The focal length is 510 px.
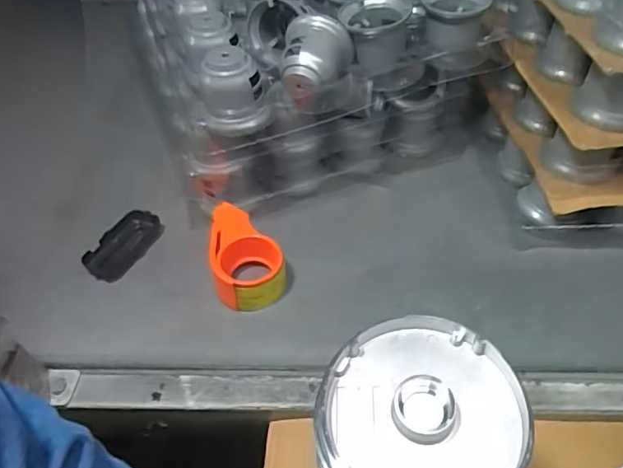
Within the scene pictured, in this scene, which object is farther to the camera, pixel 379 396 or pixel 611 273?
pixel 611 273

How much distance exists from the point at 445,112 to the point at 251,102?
0.33 meters

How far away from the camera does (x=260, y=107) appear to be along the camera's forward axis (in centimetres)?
61.4

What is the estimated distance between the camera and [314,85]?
617 millimetres

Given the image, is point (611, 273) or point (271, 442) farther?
point (611, 273)

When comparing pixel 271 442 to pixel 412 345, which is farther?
pixel 271 442

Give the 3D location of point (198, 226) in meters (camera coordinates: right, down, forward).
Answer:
(-0.163, -0.011, 0.754)

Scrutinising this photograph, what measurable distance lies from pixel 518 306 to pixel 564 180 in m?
0.17

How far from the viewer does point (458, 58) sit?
0.68 m

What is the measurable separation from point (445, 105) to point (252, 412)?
51.6cm

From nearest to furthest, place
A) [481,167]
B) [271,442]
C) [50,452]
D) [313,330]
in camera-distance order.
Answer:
[50,452] → [271,442] → [313,330] → [481,167]

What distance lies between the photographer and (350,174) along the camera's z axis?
2.562 ft

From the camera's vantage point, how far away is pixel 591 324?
1.943ft

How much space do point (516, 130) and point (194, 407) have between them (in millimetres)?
572

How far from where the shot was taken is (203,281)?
67.4cm

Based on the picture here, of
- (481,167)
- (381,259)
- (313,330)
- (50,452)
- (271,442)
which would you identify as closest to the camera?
(50,452)

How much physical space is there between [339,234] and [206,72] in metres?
0.28

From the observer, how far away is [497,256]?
676 millimetres

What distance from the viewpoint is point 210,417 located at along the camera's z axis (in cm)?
57.9

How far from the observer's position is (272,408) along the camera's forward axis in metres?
0.56

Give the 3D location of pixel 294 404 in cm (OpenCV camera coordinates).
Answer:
(-1.8, 18.3, 56.0)

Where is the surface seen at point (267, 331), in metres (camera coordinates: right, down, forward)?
(-0.053, 0.118, 0.631)

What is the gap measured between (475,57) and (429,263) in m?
0.29
